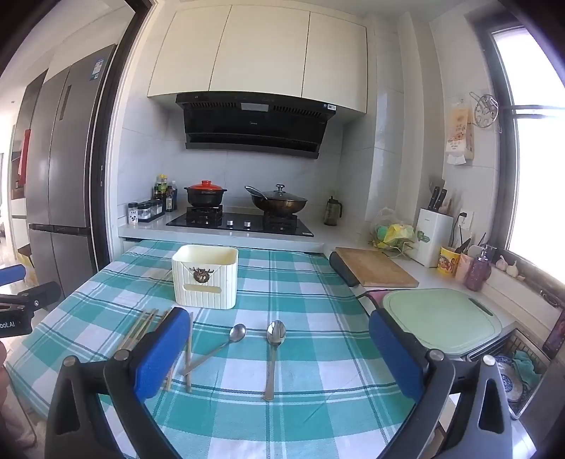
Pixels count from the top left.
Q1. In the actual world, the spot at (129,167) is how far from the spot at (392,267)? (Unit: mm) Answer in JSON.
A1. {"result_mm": 1310}

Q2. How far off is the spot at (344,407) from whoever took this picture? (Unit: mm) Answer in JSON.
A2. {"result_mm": 273}

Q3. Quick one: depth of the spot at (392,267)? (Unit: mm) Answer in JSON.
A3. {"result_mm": 703}

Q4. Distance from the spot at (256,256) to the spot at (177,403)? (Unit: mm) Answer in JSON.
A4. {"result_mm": 680}

